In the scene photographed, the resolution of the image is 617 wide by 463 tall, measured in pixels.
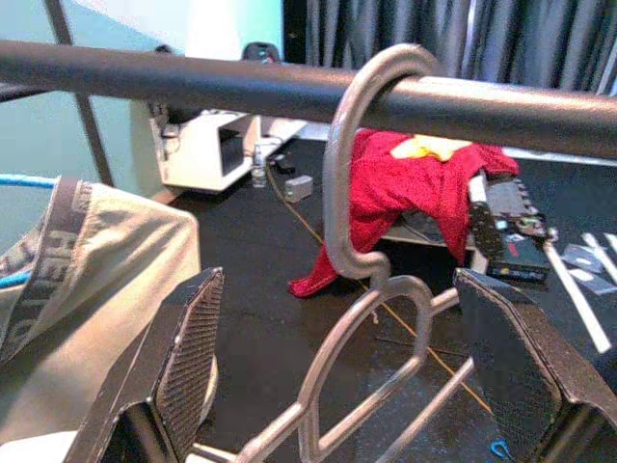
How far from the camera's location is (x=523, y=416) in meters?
0.077

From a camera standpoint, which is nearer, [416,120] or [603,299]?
[416,120]

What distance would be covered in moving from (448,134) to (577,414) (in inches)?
3.29

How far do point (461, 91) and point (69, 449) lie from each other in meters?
0.124

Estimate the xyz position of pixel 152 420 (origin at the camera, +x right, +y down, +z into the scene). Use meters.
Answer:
(-0.027, 0.034, 0.068)

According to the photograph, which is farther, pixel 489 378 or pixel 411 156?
pixel 411 156

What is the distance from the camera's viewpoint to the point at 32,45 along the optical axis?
0.154 meters

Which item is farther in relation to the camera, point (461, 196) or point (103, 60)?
point (461, 196)

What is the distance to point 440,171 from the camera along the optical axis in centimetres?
129.2

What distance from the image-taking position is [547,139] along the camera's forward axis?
115 millimetres

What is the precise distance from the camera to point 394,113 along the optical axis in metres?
0.121

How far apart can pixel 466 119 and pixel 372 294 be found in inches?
3.37

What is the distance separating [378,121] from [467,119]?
0.026 m

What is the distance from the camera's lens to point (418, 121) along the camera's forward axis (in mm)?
121

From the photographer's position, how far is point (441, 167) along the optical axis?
1311 mm

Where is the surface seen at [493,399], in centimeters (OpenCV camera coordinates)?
(4.2, 4.0, 9.1)

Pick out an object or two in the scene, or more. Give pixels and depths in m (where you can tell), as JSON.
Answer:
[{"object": "rail", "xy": [193, 83], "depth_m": 0.137}, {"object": "grey hanger", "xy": [336, 340]}]

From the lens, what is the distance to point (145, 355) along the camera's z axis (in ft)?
0.243
